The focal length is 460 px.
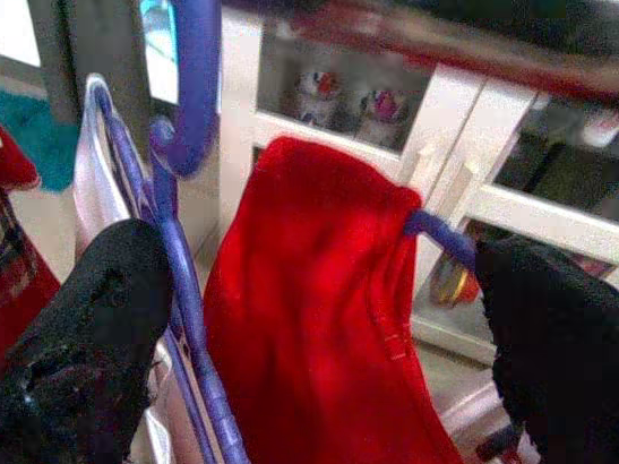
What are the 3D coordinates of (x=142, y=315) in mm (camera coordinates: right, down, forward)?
(-29, 14, 78)

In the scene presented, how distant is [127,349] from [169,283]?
21mm

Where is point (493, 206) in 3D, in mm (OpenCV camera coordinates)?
(310, -43, 783)

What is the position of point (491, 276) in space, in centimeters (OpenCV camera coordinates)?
(3.8, 0.9, 9.8)

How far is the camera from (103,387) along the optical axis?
0.213ft

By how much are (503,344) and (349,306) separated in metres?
0.074

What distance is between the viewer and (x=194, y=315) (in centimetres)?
9.6

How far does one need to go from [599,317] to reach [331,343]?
9.9 centimetres

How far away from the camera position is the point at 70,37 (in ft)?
3.257

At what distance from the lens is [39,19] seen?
3.159 ft

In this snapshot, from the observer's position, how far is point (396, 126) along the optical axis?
2.377 feet

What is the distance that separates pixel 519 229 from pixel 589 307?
79.8 cm

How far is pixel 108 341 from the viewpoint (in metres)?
0.067

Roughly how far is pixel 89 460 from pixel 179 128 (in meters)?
0.049

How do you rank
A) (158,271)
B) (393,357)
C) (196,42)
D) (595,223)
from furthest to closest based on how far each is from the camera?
(595,223) > (393,357) > (158,271) > (196,42)

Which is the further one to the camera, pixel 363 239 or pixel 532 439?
pixel 363 239

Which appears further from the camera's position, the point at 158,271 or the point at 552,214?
the point at 552,214

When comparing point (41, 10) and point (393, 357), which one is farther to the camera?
point (41, 10)

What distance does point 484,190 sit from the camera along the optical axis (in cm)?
76.4

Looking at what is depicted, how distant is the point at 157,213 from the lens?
94 millimetres

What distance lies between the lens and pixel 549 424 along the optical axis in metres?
0.077

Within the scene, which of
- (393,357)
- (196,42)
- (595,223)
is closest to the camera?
(196,42)
